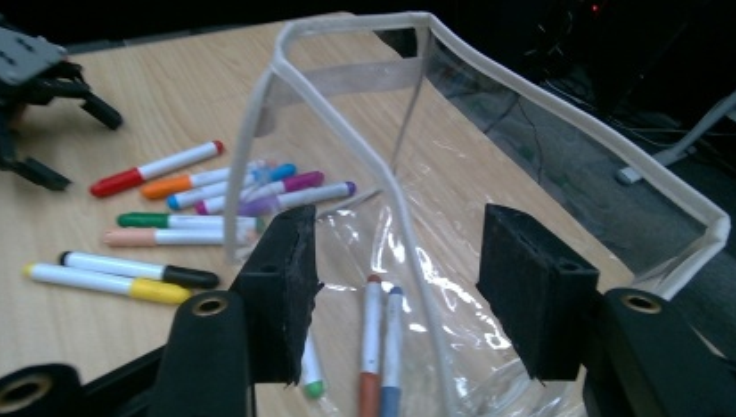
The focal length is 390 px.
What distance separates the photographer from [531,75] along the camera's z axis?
5.922ft

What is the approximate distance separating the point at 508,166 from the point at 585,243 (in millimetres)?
131

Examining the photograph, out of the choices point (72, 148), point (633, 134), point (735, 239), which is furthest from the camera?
point (633, 134)

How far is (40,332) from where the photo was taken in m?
0.303

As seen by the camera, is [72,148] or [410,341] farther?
[72,148]

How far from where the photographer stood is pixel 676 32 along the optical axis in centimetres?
151.0

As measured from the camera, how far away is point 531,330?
7.8 cm

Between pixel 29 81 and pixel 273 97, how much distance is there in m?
0.283

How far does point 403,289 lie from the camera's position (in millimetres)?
377

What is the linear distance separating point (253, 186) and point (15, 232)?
8.43 inches

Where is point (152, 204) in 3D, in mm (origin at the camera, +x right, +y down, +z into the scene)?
(-218, -5, 389)

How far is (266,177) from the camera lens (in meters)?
0.416

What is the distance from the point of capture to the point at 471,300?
382 millimetres

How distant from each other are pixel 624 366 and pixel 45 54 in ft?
1.620

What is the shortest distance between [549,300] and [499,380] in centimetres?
30.6

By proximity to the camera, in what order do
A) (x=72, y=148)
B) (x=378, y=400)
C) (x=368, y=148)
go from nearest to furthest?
(x=368, y=148) → (x=378, y=400) → (x=72, y=148)

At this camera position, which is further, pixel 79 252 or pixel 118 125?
pixel 118 125

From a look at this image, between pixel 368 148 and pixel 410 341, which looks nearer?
pixel 368 148

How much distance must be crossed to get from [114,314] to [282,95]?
0.236m

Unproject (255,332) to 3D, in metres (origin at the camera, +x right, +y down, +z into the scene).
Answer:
(-0.021, 0.023, 0.073)

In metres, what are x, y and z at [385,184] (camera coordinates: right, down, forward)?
(0.009, -0.012, 0.188)

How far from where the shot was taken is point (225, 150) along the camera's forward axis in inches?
17.61

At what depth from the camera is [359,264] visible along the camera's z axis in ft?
1.267
